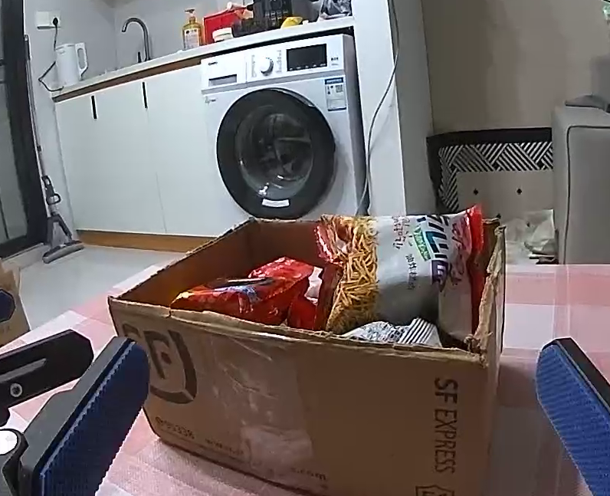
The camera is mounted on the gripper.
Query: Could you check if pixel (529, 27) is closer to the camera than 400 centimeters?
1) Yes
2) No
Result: 1)
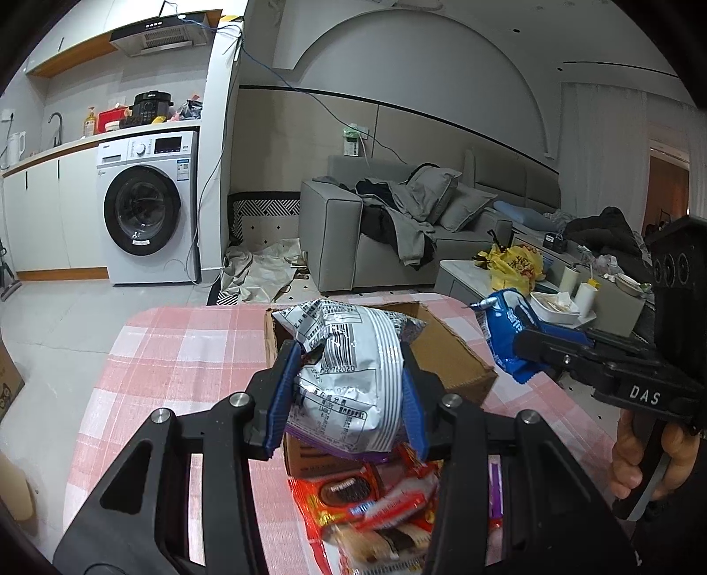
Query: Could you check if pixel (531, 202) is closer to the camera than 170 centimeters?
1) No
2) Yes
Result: 1)
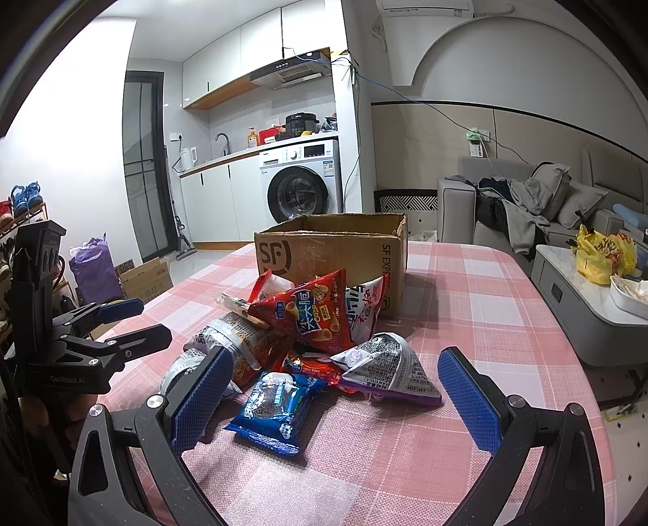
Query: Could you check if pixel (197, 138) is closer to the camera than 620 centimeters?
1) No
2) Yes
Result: 2)
